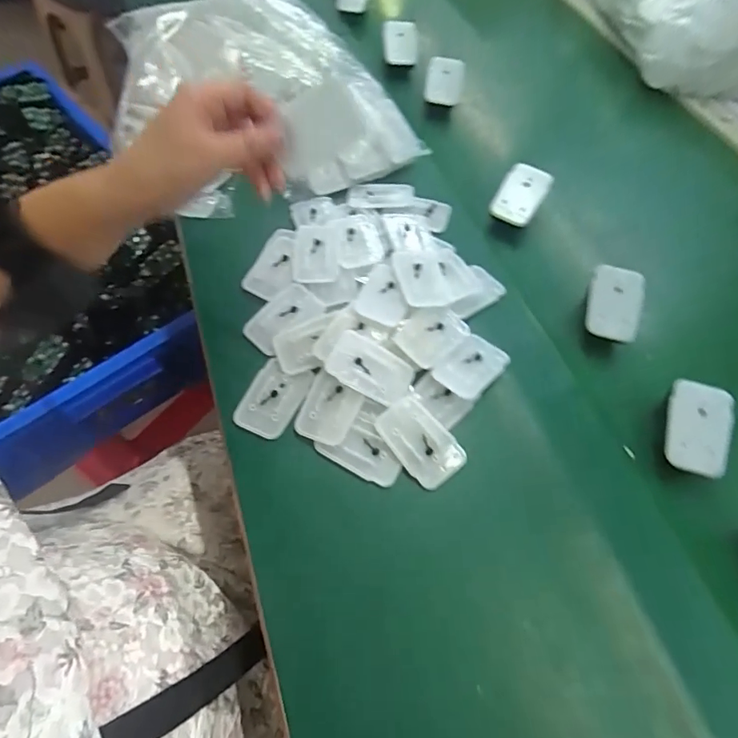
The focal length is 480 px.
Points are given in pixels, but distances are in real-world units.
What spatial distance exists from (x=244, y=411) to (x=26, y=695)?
0.703 feet

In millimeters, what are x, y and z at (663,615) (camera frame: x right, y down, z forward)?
(227, 190, 370)

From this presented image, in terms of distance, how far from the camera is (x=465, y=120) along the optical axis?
1.936 feet

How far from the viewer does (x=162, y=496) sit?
0.466 meters

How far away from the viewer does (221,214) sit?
1.615 ft

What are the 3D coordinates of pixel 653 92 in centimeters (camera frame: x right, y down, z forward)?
(37.7, -36.6, 63.5)

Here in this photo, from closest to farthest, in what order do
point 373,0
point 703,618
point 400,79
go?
point 703,618 < point 400,79 < point 373,0

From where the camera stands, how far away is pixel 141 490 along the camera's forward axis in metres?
0.476

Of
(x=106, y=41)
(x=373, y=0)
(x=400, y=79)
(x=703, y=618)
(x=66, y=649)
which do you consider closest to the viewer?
(x=66, y=649)

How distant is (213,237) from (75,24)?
1033 millimetres

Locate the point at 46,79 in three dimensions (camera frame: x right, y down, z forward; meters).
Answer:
(-0.478, -0.429, 0.711)

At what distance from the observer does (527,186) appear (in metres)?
0.492

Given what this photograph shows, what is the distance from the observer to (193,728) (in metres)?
0.310

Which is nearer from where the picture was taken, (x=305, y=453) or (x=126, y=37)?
(x=305, y=453)

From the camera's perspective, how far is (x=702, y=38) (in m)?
0.558

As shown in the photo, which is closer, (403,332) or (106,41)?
(403,332)

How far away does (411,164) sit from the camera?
21.17 inches

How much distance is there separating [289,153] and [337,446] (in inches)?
8.57

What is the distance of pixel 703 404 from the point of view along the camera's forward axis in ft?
1.214

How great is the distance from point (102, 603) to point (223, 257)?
0.339m

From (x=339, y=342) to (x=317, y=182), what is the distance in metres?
0.206

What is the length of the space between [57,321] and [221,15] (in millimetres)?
383

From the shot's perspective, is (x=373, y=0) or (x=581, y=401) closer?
(x=581, y=401)
